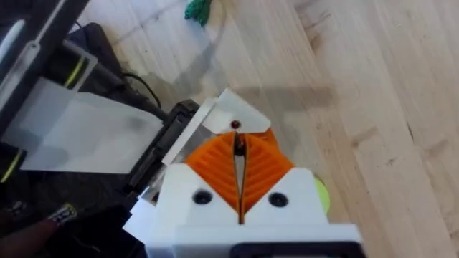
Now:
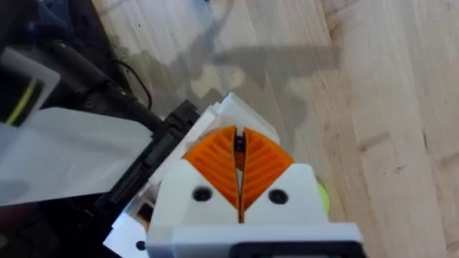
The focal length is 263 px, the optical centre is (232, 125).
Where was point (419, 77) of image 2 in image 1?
[395, 75]
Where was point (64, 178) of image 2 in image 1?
[96, 152]
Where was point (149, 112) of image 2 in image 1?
[159, 109]
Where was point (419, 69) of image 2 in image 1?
[394, 68]
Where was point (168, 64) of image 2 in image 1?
[173, 82]
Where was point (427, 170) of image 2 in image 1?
[417, 160]
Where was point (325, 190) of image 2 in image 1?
[325, 187]
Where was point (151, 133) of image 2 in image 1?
[161, 121]
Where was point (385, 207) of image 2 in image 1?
[384, 200]
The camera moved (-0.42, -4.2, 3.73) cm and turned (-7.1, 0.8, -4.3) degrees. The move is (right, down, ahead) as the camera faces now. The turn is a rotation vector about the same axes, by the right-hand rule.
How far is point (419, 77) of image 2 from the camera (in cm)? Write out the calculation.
In image 1: (395, 75)
Lens distortion: small
Corrected for the turn = (395, 75) rotated by (7.1, -0.8, 4.3) degrees = (399, 54)
Shift in y = 54 - 77 = -23 px
Pixels from centre = 54 - 125 = -71 px
Depth = (focal length × move down - pixels from centre × move ahead) / shift = (263 × (-4.2) - (-71) × 3.73) / (-23) = (-1104.6 - (-264.83)) / (-23) = -839.77 / (-23) = 36.5 cm
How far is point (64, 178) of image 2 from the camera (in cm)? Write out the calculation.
In image 1: (96, 152)
Lens distortion: small
Corrected for the turn = (96, 152) rotated by (7.1, -0.8, 4.3) degrees = (91, 109)
Shift in y = 109 - 178 = -69 px
Pixels from centre = 109 - 125 = -16 px
Depth = (focal length × move down - pixels from centre × move ahead) / shift = (263 × (-4.2) - (-16) × 3.73) / (-69) = (-1104.6 - (-59.68)) / (-69) = -1044.92 / (-69) = 15.1 cm
